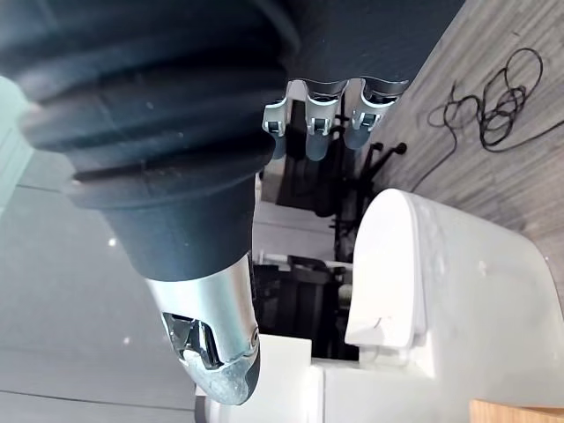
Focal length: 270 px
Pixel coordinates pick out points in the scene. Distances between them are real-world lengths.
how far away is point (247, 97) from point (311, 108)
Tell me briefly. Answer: roughly 4.8 inches
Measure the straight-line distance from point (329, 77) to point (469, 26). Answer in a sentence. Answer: It comes to 57.7 inches.
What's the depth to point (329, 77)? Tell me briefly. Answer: Estimated at 2.8 inches.
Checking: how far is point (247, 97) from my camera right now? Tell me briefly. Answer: About 2.0 inches.
